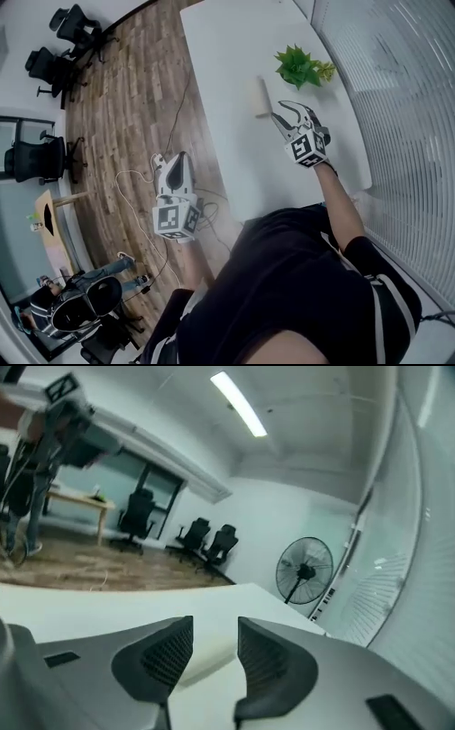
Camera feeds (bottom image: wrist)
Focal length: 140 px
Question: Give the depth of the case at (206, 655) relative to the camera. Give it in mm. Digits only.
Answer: 261

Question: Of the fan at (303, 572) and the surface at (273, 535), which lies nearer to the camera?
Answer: fan at (303, 572)

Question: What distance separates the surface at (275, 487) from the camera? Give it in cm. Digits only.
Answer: 268.4

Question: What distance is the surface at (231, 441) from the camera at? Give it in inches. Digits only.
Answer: 116.3

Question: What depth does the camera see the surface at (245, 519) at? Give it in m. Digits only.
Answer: 2.957

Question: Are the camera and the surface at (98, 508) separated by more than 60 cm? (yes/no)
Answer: Yes.

